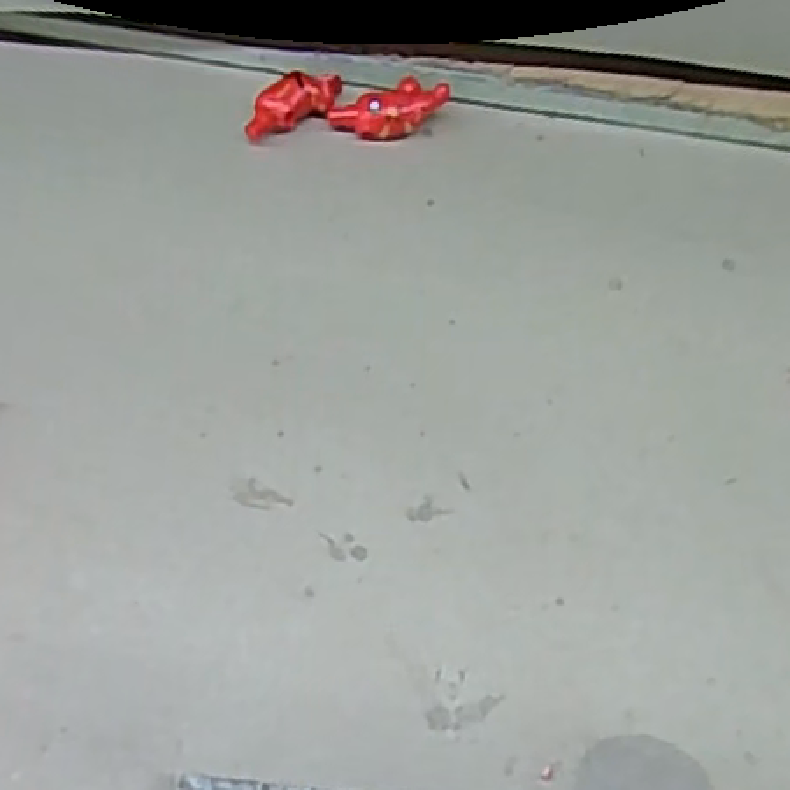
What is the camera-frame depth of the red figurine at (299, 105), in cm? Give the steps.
Edge pixels: (244, 127), (342, 84)
Physical size across the view ≈ 4.0 cm
Size in pixels = sqrt((342 - 244)^2 + (127 - 84)^2) = 107 px
Focal length ≈ 1050 px
Distance from the camera = focal length * physical size / size in pixels = 1050 * 4.0 / 107 = 39.3 cm
